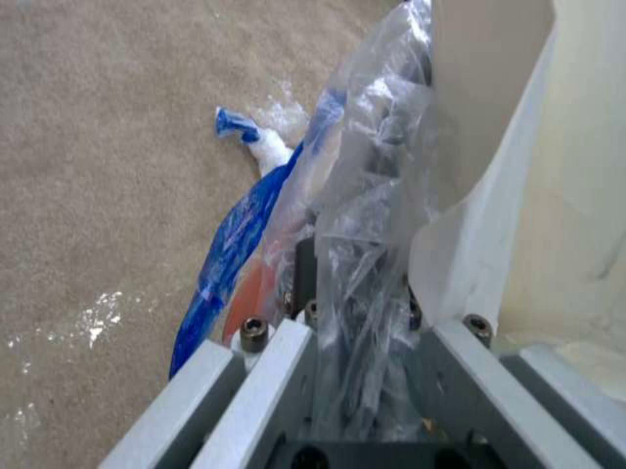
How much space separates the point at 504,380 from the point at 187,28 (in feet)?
2.55

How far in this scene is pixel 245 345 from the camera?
90 millimetres

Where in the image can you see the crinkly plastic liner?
(365,215)

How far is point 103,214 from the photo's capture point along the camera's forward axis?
40.6cm

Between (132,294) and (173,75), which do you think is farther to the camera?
(173,75)

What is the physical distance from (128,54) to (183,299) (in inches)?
15.03

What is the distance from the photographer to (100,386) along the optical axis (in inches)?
12.57

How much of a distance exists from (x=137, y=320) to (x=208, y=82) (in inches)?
15.70

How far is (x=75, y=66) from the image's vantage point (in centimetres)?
50.2

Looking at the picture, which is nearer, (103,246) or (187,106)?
(103,246)

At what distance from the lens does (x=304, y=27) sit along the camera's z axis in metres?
0.96

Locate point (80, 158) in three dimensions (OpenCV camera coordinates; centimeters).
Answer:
(-31.2, -7.5, 43.0)

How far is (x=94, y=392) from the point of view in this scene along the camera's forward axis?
12.41 inches

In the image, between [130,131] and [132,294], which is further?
[130,131]

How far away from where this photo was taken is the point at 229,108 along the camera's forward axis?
62.0cm

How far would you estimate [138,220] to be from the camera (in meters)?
0.42

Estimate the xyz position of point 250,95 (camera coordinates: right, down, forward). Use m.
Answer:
(-0.128, -0.217, 0.673)

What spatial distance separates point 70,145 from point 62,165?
2.9cm
